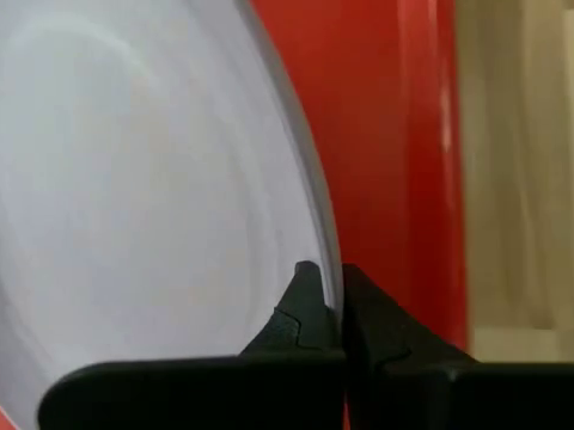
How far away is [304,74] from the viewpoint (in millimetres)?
192

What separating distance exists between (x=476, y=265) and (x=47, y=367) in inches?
7.74

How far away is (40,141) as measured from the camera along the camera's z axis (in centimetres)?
15.4

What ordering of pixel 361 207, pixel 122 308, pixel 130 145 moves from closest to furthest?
1. pixel 130 145
2. pixel 122 308
3. pixel 361 207

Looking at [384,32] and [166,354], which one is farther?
[384,32]

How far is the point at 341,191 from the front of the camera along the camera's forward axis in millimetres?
183

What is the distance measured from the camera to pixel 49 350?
175mm

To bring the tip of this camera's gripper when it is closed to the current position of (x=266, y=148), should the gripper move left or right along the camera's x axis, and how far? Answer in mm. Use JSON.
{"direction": "left", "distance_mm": 21}

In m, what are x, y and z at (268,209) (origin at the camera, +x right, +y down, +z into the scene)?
(-0.005, -0.002, 0.112)

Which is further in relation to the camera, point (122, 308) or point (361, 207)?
point (361, 207)

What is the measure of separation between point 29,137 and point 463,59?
0.186m

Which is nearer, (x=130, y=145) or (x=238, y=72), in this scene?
(x=238, y=72)

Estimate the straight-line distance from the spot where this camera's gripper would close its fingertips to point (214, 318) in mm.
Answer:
51

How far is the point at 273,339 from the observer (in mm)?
65

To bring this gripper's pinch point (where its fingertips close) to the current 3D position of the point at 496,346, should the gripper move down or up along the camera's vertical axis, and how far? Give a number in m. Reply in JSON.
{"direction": "down", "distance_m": 0.037}

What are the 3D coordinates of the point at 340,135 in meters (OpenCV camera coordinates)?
(0.026, -0.038, 0.185)

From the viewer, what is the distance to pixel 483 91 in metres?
0.169

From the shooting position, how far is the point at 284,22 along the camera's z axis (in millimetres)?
195

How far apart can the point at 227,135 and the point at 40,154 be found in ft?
0.298

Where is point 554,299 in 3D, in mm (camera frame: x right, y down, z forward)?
(113, 36, 157)

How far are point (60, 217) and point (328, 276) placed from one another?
0.129 meters

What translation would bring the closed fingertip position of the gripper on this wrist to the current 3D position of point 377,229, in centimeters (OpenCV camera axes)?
(2.6, -1.3, 6.8)

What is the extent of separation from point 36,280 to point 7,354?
39 mm

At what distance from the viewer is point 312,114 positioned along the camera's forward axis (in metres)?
0.190

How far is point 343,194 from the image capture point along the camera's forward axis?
183mm

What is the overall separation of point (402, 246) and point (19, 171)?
165 mm

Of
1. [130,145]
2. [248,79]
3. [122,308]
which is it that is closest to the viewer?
[248,79]
